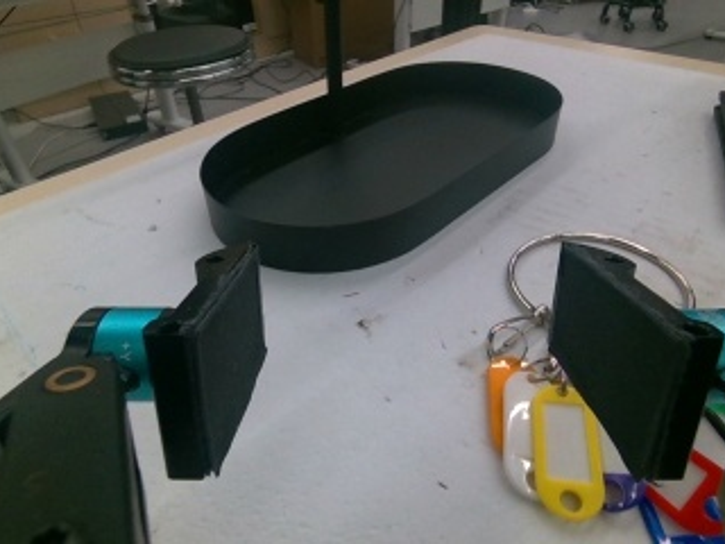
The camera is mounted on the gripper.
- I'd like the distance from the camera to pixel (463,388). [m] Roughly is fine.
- 0.20 m
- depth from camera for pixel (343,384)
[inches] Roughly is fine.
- 8 in
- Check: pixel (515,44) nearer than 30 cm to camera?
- no
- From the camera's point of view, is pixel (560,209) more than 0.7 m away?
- no
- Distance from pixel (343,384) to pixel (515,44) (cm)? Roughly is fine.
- 54 cm
